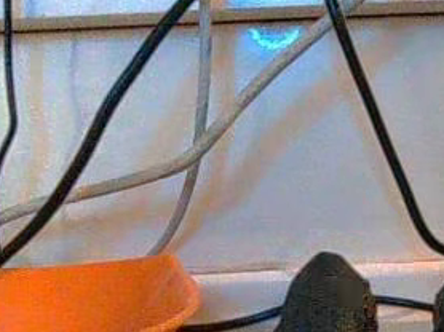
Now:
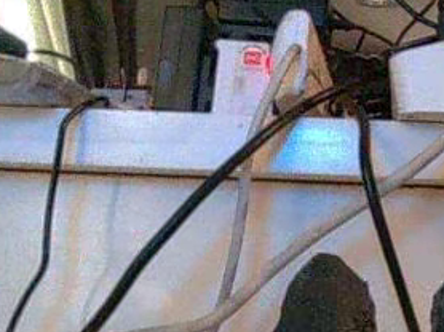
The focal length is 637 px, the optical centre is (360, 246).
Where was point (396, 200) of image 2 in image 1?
[363, 30]
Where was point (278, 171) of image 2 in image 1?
[237, 6]
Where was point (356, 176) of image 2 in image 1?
[318, 3]
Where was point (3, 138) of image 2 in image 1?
out of view
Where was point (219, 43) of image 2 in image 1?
out of view
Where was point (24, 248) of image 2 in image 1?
out of view
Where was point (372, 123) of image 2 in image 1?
out of view
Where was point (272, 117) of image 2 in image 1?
out of view
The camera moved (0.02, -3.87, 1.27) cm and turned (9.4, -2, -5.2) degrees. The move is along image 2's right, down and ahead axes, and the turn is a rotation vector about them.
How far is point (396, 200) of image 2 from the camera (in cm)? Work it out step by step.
In image 1: (363, 30)
Lens distortion: small
Without the rotation = (363, 30) rotated by (-9.4, 2, 5.2) degrees = (399, 143)
Shift in y = 143 − 200 = -57 px
Pixels from centre = 143 − 246 = -103 px
Depth = (focal length × move down − pixels from centre × move ahead) ÷ shift = (637 × (-3.87) − (-103) × 1.27) ÷ (-57) = (-2465.19 − (-130.81)) ÷ (-57) = -2334.38 ÷ (-57) = 41.0 cm
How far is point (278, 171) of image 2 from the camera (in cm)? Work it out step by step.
In image 1: (237, 6)
Lens distortion: small
Without the rotation = (237, 6) rotated by (-9.4, 2, 5.2) degrees = (282, 112)
Shift in y = 112 − 171 = -59 px
Pixels from centre = 112 − 246 = -134 px
Depth = (focal length × move down − pixels from centre × move ahead) ÷ shift = (637 × (-3.87) − (-134) × 1.27) ÷ (-59) = (-2465.19 − (-170.18)) ÷ (-59) = -2295.01 ÷ (-59) = 38.9 cm
